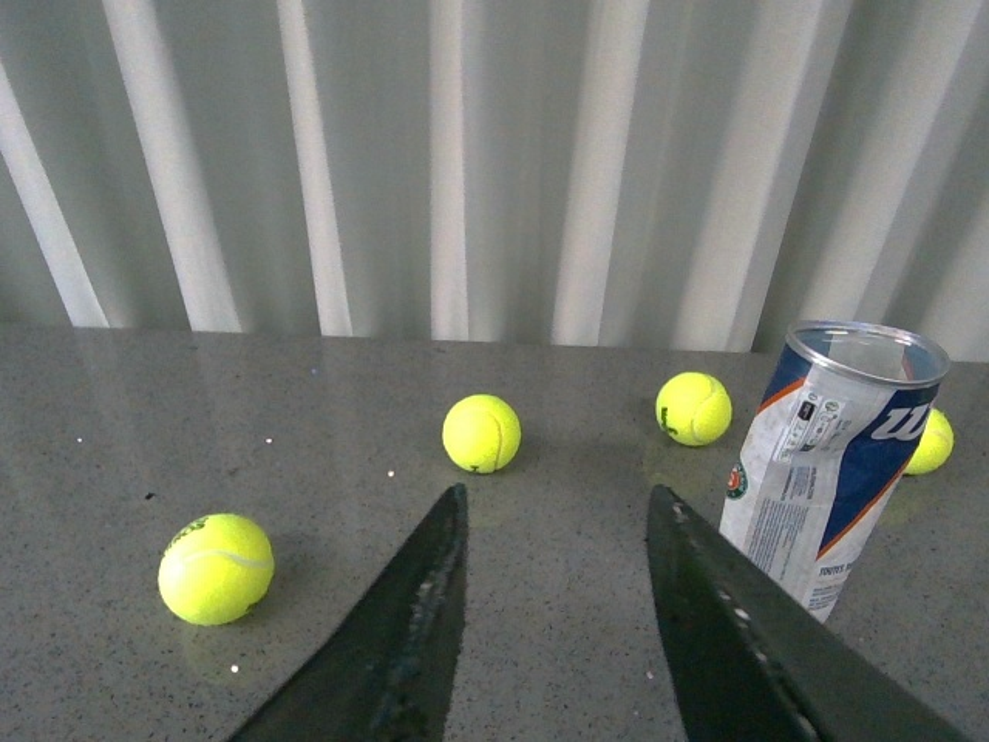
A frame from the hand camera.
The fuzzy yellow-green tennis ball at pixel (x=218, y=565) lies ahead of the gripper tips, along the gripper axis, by 18.4 centimeters.
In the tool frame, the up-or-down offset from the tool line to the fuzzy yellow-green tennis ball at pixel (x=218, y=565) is 20.9 centimeters down.
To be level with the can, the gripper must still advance 17.9 centimeters.
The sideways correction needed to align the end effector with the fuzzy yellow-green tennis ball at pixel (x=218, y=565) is 17.3 centimeters left.
